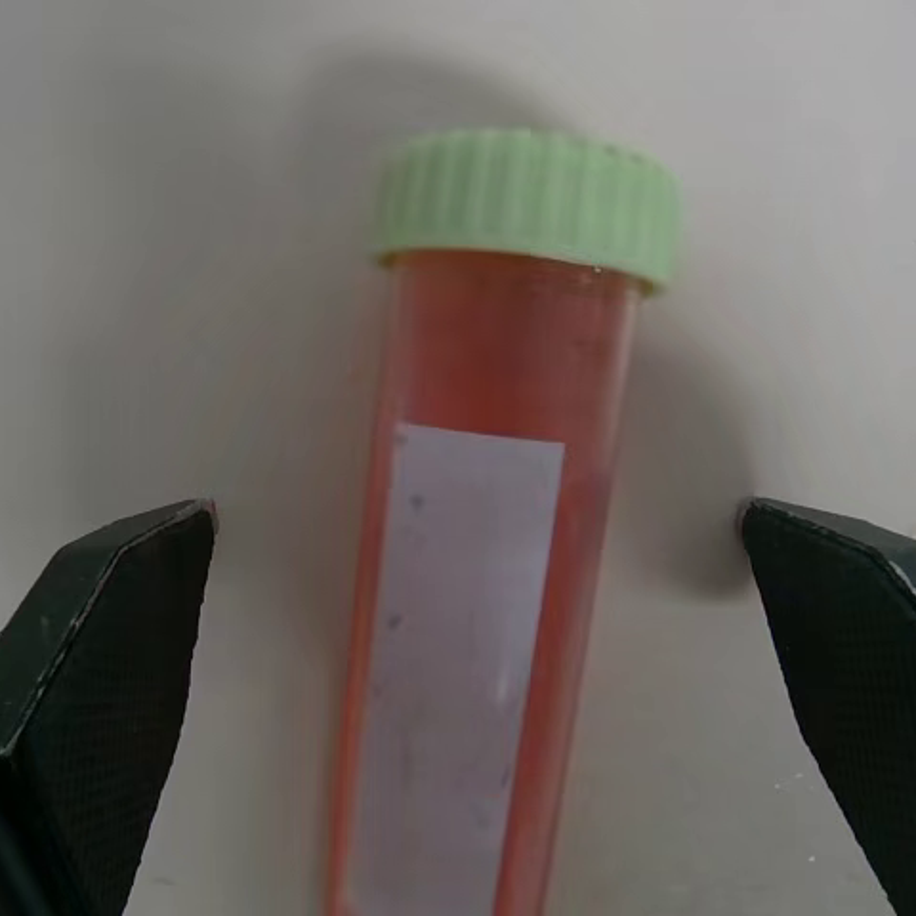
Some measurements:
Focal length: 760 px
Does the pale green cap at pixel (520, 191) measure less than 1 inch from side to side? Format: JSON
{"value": true}

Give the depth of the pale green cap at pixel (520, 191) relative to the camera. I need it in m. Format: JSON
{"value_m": 0.08}

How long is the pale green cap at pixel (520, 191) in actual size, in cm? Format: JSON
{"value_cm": 4}

